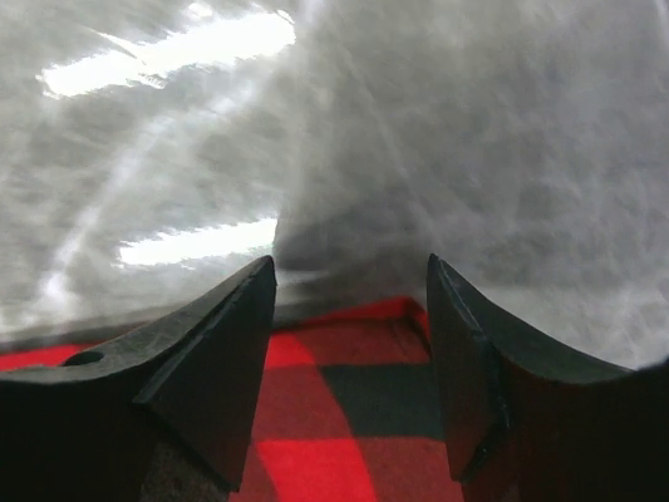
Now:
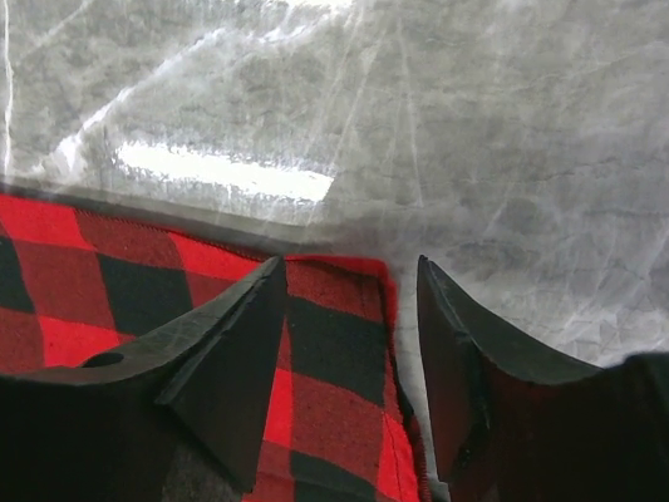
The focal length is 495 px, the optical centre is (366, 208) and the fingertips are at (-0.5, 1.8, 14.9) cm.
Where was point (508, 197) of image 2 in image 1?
[519, 187]
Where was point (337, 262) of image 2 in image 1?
[363, 313]
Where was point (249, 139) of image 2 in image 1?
[233, 219]
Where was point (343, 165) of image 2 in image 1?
[335, 210]
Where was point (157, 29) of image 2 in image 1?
[104, 141]
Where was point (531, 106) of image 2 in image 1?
[508, 86]
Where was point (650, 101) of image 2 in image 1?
[632, 39]
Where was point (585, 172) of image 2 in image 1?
[590, 137]
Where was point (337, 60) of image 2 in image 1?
[293, 109]
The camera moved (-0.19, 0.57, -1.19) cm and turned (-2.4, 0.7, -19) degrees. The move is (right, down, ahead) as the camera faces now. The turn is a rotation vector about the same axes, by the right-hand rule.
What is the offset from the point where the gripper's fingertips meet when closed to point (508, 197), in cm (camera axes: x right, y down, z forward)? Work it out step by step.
Match in image 1: (519, 187)
Lens distortion: small
Corrected for the turn = (519, 187) rotated by (2.4, -0.7, 19) degrees = (514, 217)
Shift in y = 217 − 197 = 20 px
Pixels from centre = 217 − 208 = 9 px
Depth = (focal length × move down − pixels from centre × move ahead) / shift = (495 × 0.57 − 9 × (-1.19)) / 20 = (282.15 − (-10.71)) / 20 = 292.86 / 20 = 14.6 cm
Right of the camera = (x − centre x) × depth / focal length = (508 − 366) × 14.6 / 495 = 4.2 cm
Down from the camera = (y − centre y) × depth / focal length = (197 − 208) × 14.6 / 495 = -0.3 cm
Offset = (right, down, depth) − fingertips = (4.2, -0.3, 14.6) − (-0.5, 1.8, 14.9) = (4.7, -2.1, -0.3) cm
If I closed now, would that point be between the fingertips? no
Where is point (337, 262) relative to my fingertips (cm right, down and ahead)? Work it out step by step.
Match in image 1: (363, 313)
Lens distortion: small
Corrected for the turn = (363, 313) rotated by (2.4, -0.7, 19) degrees = (327, 284)
Shift in y = 284 − 262 = 22 px
Pixels from centre = 284 − 208 = 76 px
Depth = (focal length × move down − pixels from centre × move ahead) / shift = (495 × 0.57 − 76 × (-1.19)) / 22 = (282.15 − (-90.44)) / 22 = 372.59 / 22 = 16.9 cm
Right of the camera = (x − centre x) × depth / focal length = (337 − 366) × 16.9 / 495 = -1.0 cm
Down from the camera = (y − centre y) × depth / focal length = (262 − 208) × 16.9 / 495 = 1.8 cm
Offset = (right, down, depth) − fingertips = (-1.0, 1.8, 16.9) − (-0.5, 1.8, 14.9) = (-0.5, 0.0, 2.0) cm
If I closed now, would that point be between the fingertips? maybe
